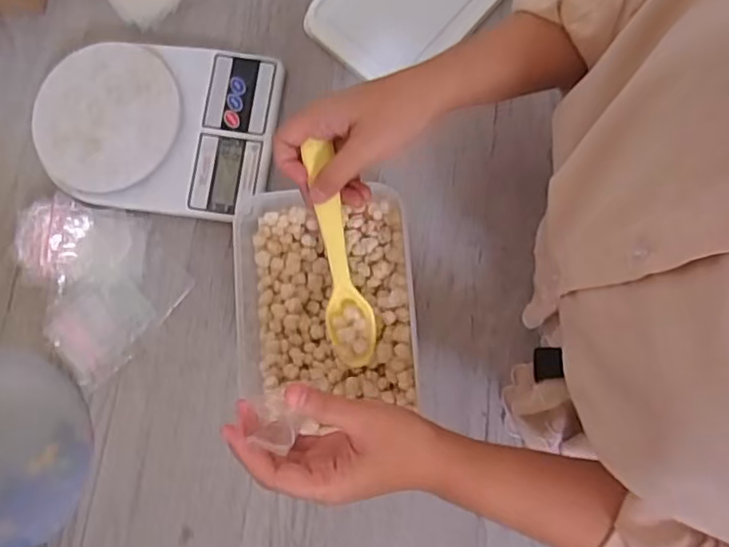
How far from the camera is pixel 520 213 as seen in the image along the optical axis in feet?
1.675

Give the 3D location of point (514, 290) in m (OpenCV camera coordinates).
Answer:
(0.121, 0.013, 0.510)

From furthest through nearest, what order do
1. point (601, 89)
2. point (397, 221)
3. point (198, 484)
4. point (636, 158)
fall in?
point (198, 484) → point (397, 221) → point (601, 89) → point (636, 158)

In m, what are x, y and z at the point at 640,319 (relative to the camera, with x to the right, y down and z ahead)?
(0.122, 0.020, 0.281)

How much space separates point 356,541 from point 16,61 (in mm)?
559

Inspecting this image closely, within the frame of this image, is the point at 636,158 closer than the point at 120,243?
Yes

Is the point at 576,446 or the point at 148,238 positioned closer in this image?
the point at 576,446

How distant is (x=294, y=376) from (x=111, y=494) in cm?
20.1

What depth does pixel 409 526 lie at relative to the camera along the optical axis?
0.479 metres

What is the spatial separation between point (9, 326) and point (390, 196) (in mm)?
373

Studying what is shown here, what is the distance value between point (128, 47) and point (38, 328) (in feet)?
0.864

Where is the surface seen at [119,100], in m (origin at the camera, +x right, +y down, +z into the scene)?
(-0.216, -0.153, 0.529)

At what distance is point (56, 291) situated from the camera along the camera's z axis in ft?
1.756

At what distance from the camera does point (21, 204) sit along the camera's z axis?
21.97 inches

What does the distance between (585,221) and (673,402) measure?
9.9 centimetres

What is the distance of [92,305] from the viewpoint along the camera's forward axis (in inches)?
21.00

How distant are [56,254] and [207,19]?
0.827 ft

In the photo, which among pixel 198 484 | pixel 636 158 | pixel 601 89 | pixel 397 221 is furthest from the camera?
pixel 198 484

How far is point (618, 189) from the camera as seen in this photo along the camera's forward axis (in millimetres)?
299

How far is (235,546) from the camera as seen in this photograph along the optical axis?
0.513 meters

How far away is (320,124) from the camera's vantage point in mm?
382

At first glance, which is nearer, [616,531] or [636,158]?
[636,158]

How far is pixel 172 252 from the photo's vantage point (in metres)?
0.541
